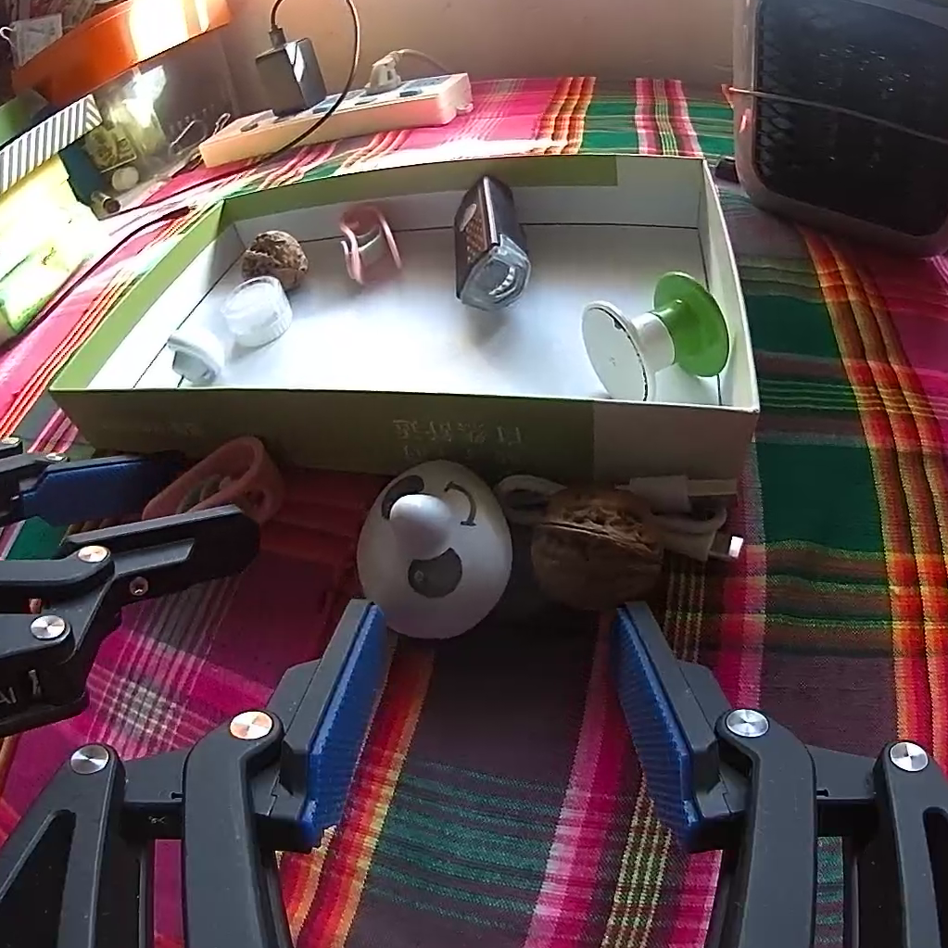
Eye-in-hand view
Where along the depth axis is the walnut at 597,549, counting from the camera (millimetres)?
Maybe 117 mm.

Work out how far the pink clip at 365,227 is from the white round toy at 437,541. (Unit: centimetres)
Roughly 17.4 cm in a straight line.

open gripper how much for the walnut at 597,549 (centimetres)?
I'd put it at 2.8 cm.

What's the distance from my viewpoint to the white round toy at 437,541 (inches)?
Its depth is about 4.9 in.

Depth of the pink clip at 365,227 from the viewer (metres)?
That's 0.236 m.

